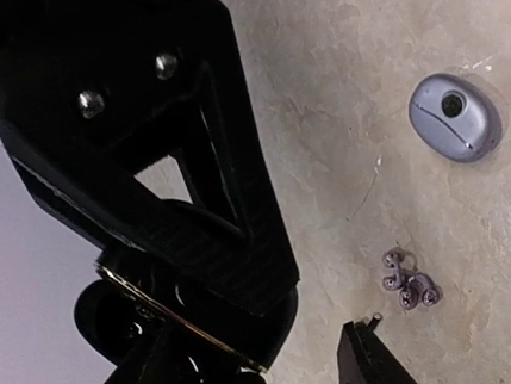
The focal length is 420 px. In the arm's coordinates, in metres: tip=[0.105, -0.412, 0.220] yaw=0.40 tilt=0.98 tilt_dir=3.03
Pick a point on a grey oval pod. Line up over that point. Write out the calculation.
Grey oval pod: pixel (457, 121)
Going straight down, the gripper lands at: (256, 345)
Error right in the image ≈ -0.036 m, ignoring height (the point only appears right of the landing spot because of the viewpoint)
Error up in the image ≈ 0.053 m
Image right, in the arm's axes = (cos(yaw), sin(yaw)) = (cos(0.40), sin(0.40)) = (0.921, 0.389)
Image up, in the arm's axes = (-sin(yaw), cos(yaw)) = (-0.389, 0.921)
Move = error right × image right + error up × image up = -0.036 × (0.921, 0.389) + 0.053 × (-0.389, 0.921) = (-0.054, 0.035) m
Goal = tip + move = (0.105, -0.412) + (-0.054, 0.035) = (0.051, -0.377) m
Distance to move = √((-0.054)² + 0.035²) = 0.064 m
Lined up before the move (within 0.02 m)? 0.064 ≥ 0.02, so no
